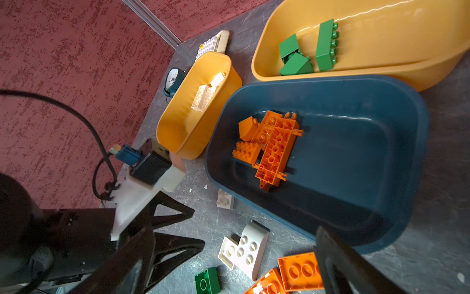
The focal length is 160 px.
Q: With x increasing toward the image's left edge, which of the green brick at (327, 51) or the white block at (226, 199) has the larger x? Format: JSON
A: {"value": "the white block"}
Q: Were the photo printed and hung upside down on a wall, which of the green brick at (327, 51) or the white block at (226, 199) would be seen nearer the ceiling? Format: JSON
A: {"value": "the white block"}
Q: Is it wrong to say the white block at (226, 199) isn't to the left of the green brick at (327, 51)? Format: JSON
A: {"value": "yes"}
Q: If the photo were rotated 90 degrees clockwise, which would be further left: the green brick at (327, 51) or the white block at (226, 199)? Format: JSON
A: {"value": "the white block"}
